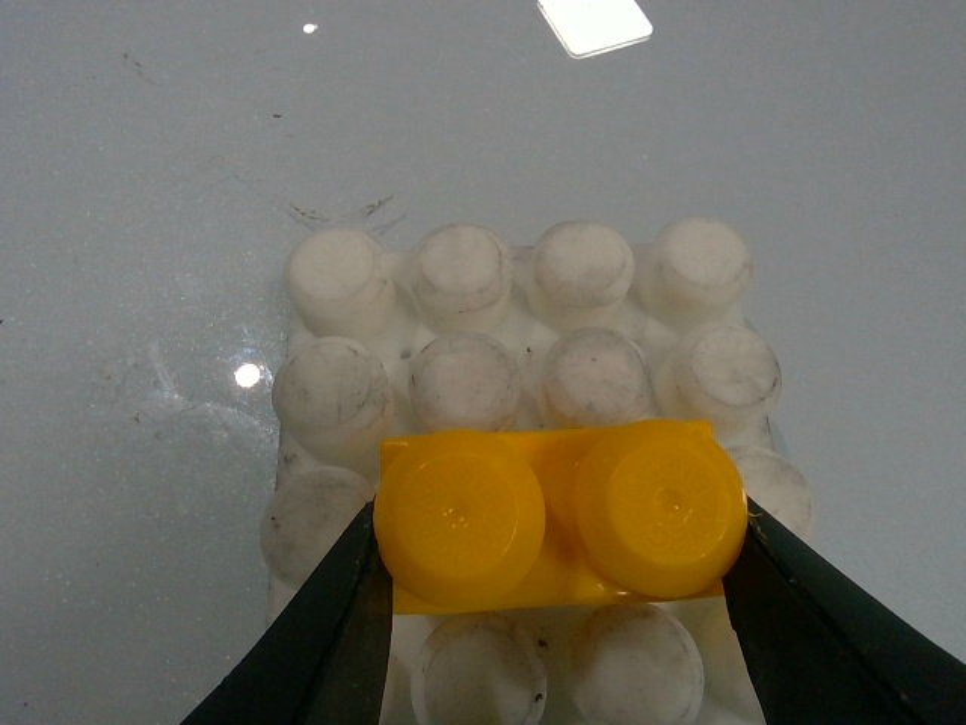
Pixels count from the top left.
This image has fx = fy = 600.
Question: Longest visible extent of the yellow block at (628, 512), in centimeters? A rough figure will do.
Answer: About 5 centimeters, I think.

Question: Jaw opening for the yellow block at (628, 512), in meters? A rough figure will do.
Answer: 0.03 meters or so.

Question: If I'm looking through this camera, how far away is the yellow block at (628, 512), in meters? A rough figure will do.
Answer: 0.08 meters or so.

